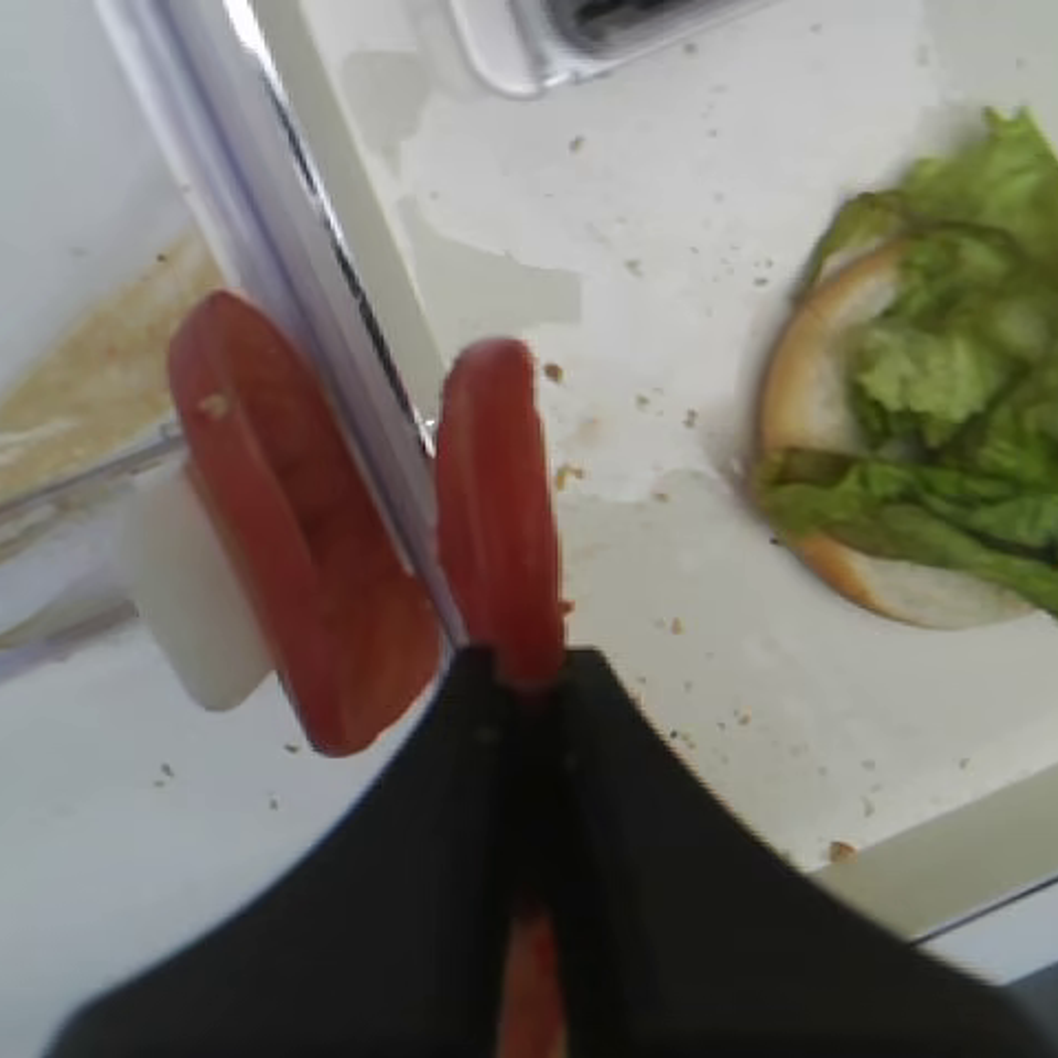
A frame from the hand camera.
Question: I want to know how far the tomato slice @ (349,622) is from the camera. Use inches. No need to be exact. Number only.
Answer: 7

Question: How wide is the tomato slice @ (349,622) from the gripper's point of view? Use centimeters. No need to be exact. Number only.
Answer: 3

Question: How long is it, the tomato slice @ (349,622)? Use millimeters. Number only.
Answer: 84

